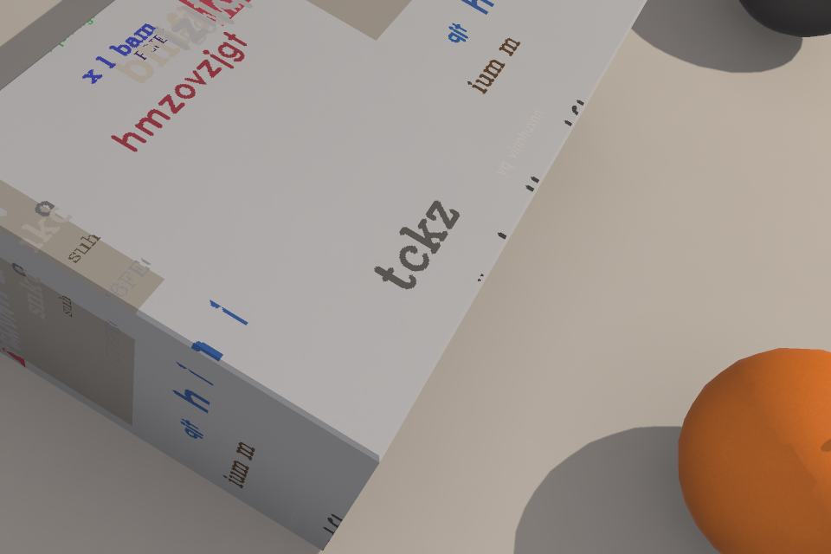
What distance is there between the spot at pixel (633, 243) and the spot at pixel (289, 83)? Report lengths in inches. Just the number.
5.4
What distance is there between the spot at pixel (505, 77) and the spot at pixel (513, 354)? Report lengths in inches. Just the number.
3.1
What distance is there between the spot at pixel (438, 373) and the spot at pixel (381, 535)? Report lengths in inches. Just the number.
1.9
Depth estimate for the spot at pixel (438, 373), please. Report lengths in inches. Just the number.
10.0
